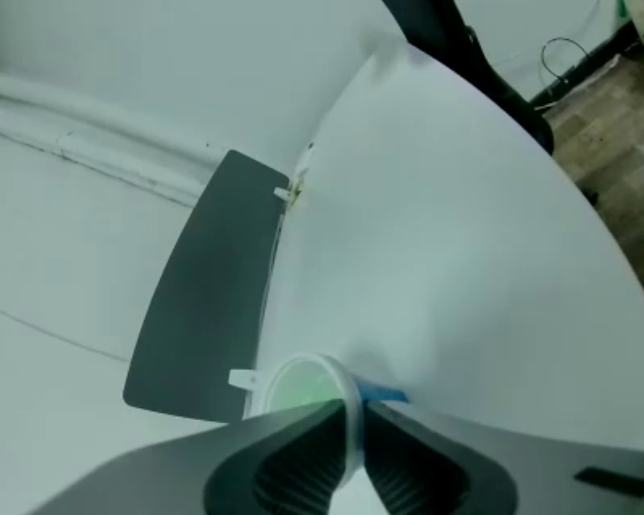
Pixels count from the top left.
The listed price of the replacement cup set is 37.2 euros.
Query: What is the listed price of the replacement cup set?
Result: The listed price of the replacement cup set is 37.2 euros.
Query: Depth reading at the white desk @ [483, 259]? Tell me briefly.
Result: It's roughly 143 millimeters from the lens.
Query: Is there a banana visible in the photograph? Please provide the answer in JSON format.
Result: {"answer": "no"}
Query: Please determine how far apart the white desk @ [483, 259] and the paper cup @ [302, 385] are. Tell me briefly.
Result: Looks like 140 millimeters.
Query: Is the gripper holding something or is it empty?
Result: The gripper is closed around the rim of a white cup.
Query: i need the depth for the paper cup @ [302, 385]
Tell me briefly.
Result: The depth is 125 millimeters.
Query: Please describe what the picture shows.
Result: The picture shows a gripper at a white cup over a white table, with a dark grey panel attached along the table's edge and a wood-patterned floor in the corner.
